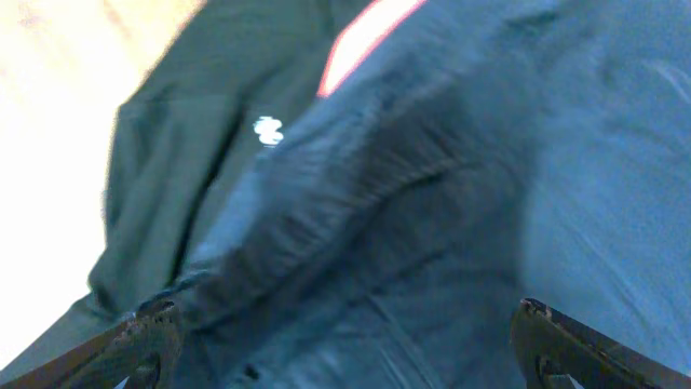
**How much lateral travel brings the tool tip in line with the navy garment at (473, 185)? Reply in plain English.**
To be in line with the navy garment at (473, 185), the fingertips should slide 78 millimetres to the right.

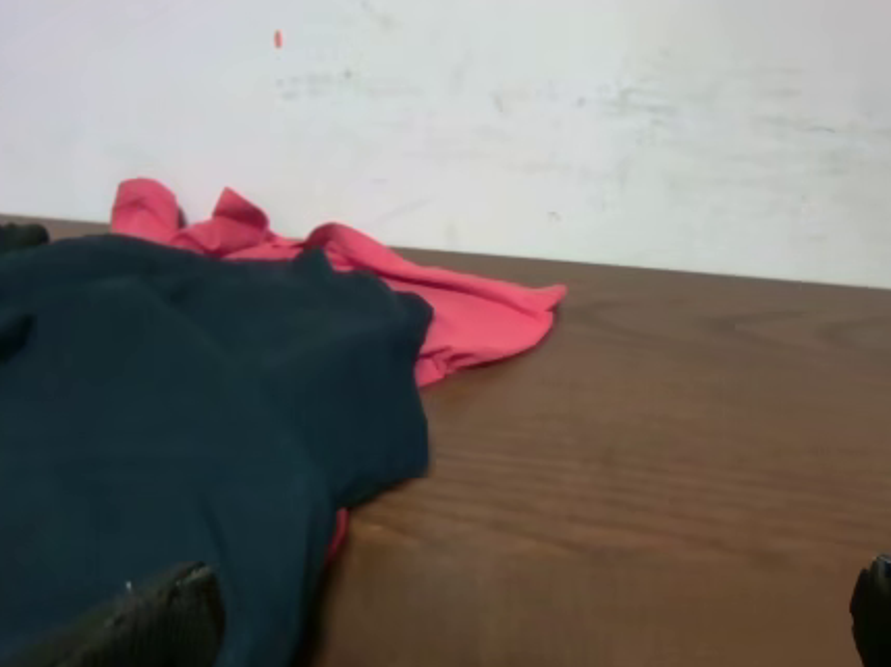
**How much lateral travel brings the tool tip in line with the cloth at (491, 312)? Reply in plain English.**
To be in line with the cloth at (491, 312), the fingertips should slide 38 millimetres to the left.

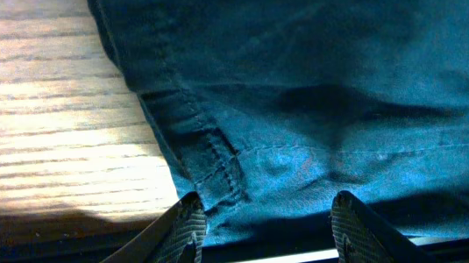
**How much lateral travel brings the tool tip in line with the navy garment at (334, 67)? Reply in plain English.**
To be in line with the navy garment, the fingertips should slide 19 millimetres to the right.

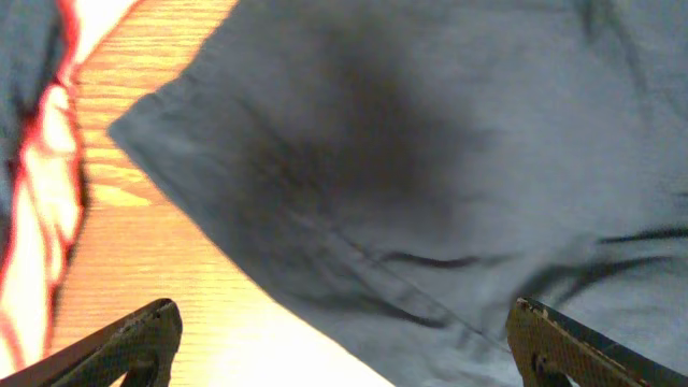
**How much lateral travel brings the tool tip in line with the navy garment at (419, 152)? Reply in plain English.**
To be in line with the navy garment at (419, 152), the fingertips should slide 45 millimetres to the right.

